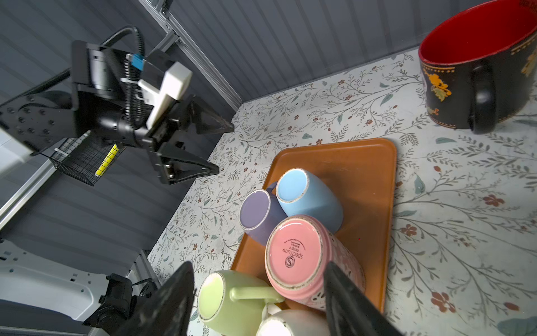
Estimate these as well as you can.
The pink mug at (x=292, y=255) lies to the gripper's right.
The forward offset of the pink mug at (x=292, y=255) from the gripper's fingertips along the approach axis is 8 centimetres.
